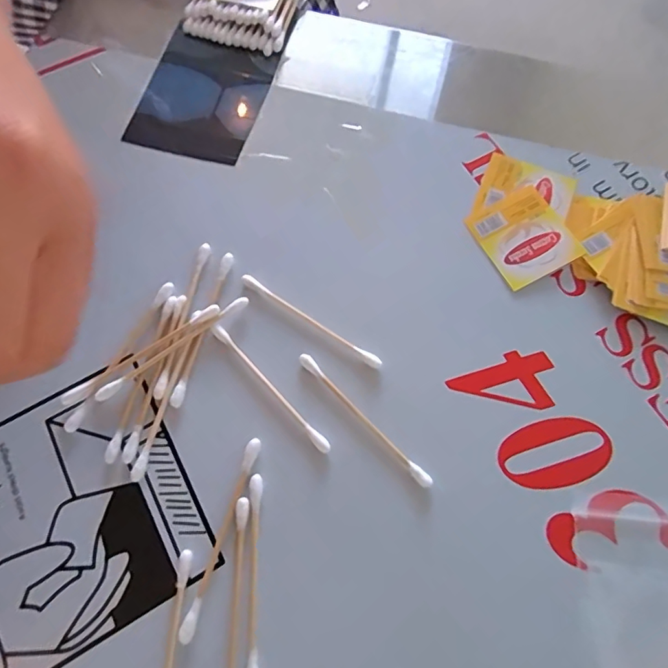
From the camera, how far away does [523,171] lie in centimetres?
24.4

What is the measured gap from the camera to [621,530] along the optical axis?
0.609ft

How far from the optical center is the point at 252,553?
0.18 m

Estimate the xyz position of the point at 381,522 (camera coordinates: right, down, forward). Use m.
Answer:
(0.018, 0.071, 0.186)

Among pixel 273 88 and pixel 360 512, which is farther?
pixel 273 88

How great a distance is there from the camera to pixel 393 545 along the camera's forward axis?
0.18m

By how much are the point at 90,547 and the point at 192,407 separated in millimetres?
62

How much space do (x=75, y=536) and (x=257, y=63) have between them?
0.24m

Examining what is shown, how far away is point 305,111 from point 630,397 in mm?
206

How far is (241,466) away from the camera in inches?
7.49

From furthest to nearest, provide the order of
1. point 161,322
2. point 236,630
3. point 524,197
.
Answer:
point 524,197, point 161,322, point 236,630

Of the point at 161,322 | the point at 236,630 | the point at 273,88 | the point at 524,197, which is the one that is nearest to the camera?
the point at 236,630

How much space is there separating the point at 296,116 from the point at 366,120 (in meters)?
0.04

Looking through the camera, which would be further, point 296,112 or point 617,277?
point 296,112

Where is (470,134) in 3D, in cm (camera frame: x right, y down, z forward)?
(6.9, -10.1, 25.0)

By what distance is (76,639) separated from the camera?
0.562 ft

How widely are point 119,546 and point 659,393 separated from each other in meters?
0.22

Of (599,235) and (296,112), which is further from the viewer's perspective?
(296,112)

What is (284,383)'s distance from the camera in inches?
8.00

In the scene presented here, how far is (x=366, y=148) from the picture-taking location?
24.9 cm

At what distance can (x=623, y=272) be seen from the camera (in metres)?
0.22

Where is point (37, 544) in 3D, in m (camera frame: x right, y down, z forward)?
(-0.109, 0.077, 0.181)

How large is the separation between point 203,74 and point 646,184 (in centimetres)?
23.4
